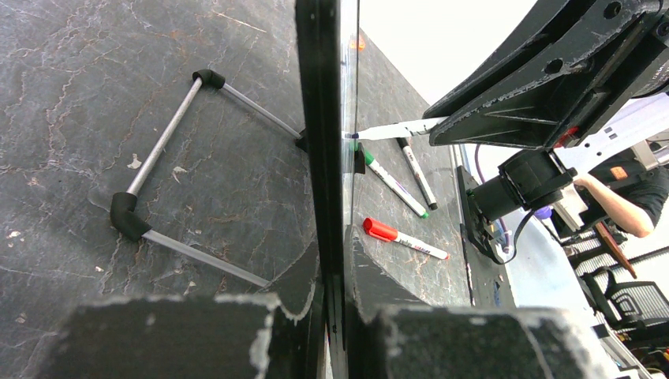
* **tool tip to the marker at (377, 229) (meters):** 0.177
